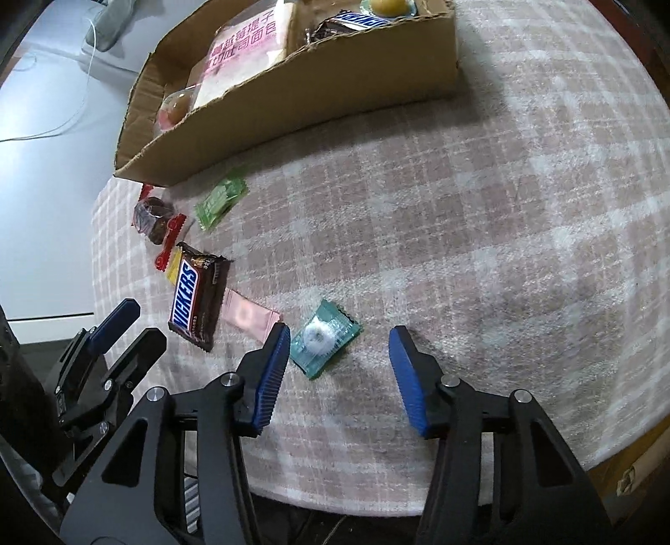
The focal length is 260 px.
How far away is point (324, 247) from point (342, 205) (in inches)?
1.00

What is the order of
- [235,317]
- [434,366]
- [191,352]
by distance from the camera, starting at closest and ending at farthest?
[434,366] → [235,317] → [191,352]

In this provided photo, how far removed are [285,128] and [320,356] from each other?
0.447ft

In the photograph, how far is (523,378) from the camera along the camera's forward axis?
0.321 ft

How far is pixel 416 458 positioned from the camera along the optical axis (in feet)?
0.384

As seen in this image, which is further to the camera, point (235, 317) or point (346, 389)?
point (235, 317)

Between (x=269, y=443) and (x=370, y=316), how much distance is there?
0.130 meters

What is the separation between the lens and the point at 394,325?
0.126 metres

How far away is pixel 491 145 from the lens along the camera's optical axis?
0.353 ft

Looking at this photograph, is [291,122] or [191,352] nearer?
[291,122]

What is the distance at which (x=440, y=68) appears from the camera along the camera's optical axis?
89 millimetres

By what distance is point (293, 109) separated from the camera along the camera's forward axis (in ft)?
0.395

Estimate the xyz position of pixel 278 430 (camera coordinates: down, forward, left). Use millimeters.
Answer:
(117, 153, 41)

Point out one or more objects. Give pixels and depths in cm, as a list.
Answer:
- teal mint wrapper (327,338): 13.4 cm

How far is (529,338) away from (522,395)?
0.053 meters

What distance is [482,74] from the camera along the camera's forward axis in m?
0.105

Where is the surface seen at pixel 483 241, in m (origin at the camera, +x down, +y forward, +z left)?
(-0.012, 0.111, -0.072)

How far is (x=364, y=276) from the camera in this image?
134 millimetres
